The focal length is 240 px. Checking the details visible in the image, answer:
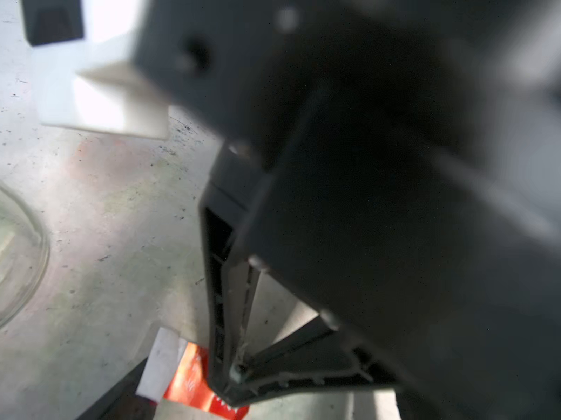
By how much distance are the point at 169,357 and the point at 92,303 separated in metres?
0.043

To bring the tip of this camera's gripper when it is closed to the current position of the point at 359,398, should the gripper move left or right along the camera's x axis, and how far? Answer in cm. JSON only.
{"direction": "right", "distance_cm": 3.6}

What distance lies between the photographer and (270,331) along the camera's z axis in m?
0.105

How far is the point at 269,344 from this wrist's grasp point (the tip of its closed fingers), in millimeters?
11

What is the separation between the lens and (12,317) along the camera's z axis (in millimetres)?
94

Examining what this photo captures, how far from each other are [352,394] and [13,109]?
0.806 ft

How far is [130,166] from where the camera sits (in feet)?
0.456

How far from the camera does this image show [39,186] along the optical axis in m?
0.125

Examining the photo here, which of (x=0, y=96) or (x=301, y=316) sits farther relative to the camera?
(x=0, y=96)

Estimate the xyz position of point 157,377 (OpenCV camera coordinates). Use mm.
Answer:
(-47, 60, 85)

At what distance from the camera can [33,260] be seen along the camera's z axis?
10.6 centimetres

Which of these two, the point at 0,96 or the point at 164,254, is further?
the point at 0,96

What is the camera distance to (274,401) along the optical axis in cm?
9.3

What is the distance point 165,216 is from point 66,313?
0.057 metres

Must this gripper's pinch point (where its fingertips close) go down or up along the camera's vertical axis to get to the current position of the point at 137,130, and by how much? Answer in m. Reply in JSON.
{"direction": "up", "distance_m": 0.079}

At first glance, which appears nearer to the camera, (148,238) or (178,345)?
(178,345)

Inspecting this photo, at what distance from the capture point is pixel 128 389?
7.8 centimetres

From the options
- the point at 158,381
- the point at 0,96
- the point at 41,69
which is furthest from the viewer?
the point at 0,96

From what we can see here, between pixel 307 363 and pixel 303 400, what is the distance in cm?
3.7

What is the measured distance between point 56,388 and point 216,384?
2.45 inches

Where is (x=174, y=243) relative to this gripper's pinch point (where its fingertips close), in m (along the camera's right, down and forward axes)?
(-0.053, -0.040, 0.028)

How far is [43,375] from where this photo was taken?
0.086m

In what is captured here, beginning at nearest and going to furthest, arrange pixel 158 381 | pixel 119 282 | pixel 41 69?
pixel 41 69 < pixel 158 381 < pixel 119 282

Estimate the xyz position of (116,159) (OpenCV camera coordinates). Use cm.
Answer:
(-9.8, -2.8, 14.0)

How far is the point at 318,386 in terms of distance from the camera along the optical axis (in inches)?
2.80

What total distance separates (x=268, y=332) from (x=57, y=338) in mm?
88

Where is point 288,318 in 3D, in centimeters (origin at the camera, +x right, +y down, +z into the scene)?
(0.4, 4.9, 10.9)
